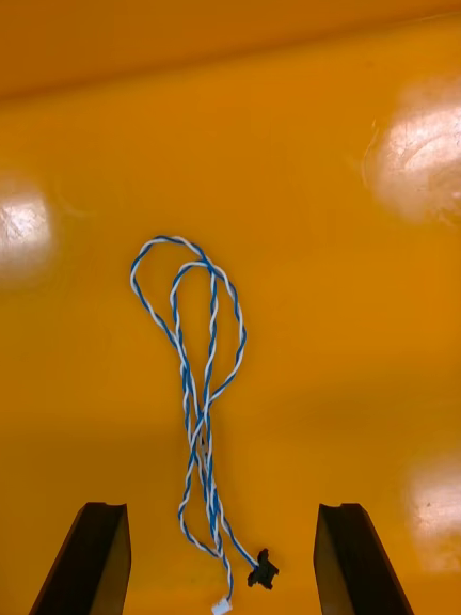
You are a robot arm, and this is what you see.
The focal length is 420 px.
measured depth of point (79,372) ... 16.7 cm
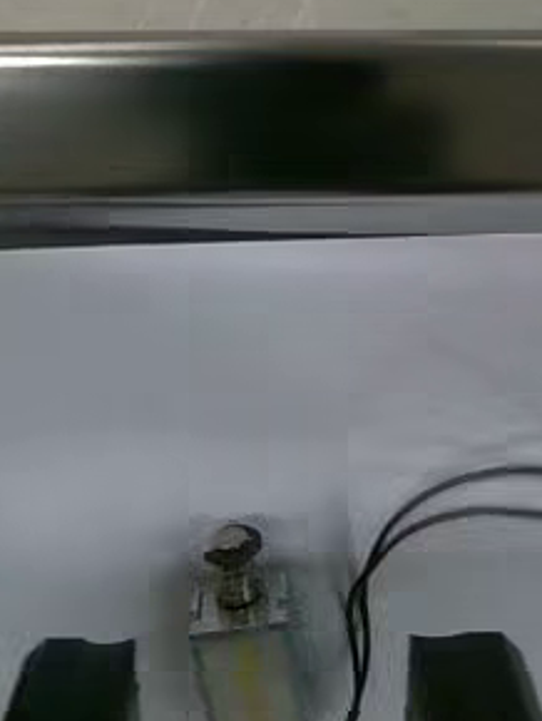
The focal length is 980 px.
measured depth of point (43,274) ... 10.3 cm
